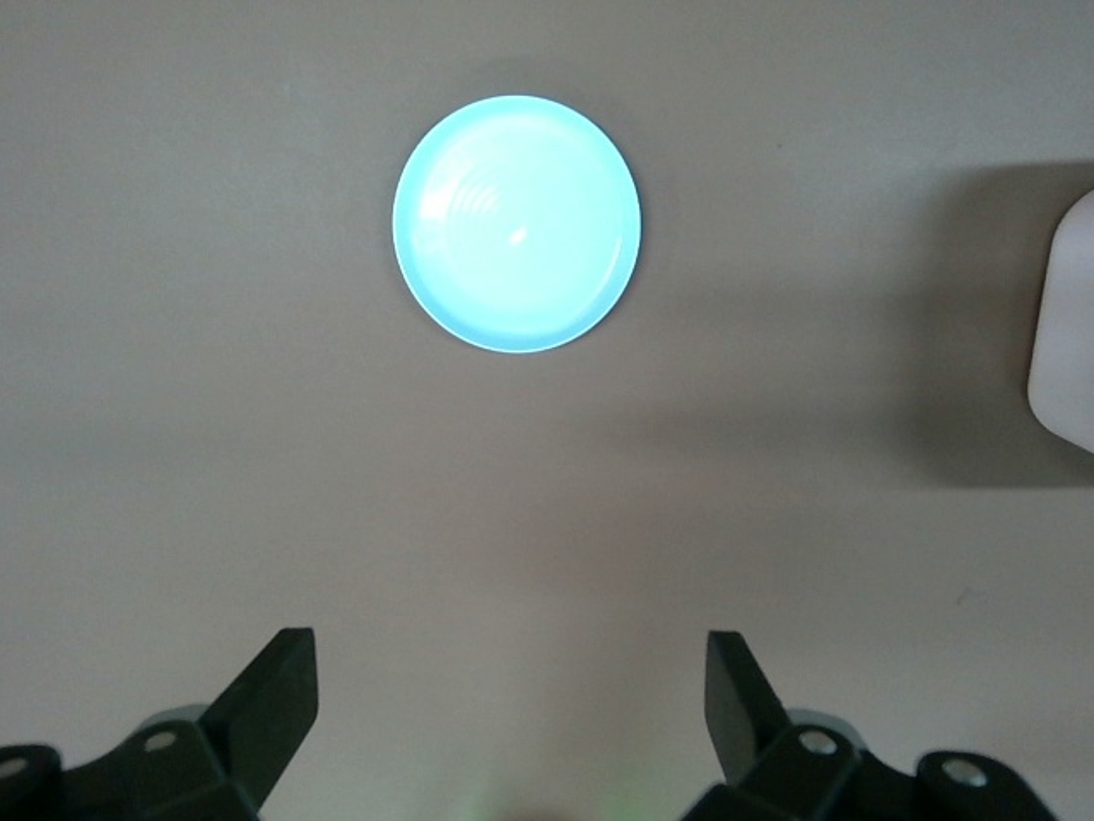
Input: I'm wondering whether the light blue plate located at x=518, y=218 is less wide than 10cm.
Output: No.
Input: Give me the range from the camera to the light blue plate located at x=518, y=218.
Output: 50.6cm.
